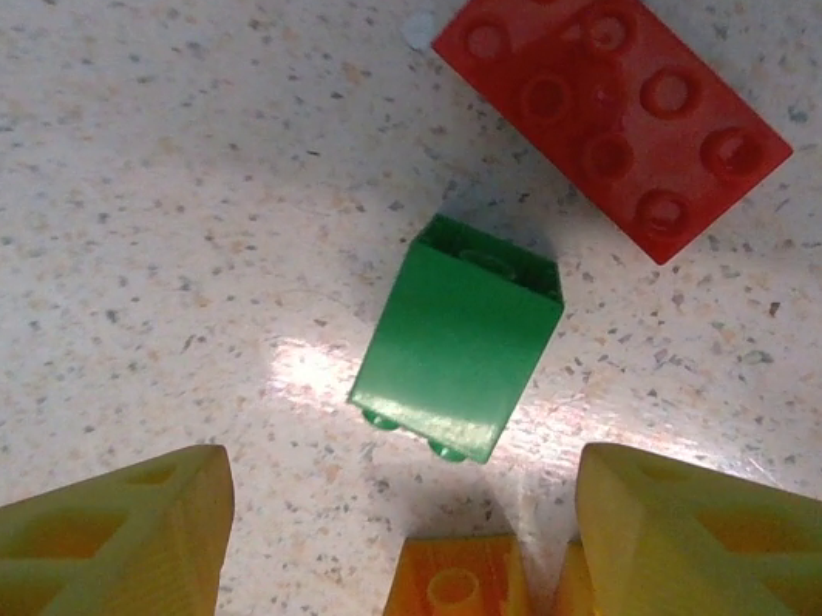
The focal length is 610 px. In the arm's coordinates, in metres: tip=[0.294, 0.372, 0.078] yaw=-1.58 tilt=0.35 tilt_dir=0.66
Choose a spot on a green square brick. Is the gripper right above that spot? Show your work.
Green square brick: pixel (473, 311)
Where the gripper would land: (436, 394)
Error right in the picture ~ 0.007 m
Error up in the picture ~ 0.018 m
Picture right, in the arm's axes = (cos(yaw), sin(yaw)) = (cos(-1.58), sin(-1.58)) = (-0.009, -1.000)
Picture up, in the arm's axes = (-sin(yaw), cos(yaw)) = (1.000, -0.009)
Move = error right * picture right + error up * picture up = 0.007 * (-0.009, -1.000) + 0.018 * (1.000, -0.009) = (0.018, -0.007) m
Goal = tip + move = (0.294, 0.372) + (0.018, -0.007) = (0.312, 0.365) m
Distance to move = sqrt(0.018**2 + (-0.007)**2) = 0.019 m
Lined up (within 0.02 m)? 0.019 < 0.02, so yes
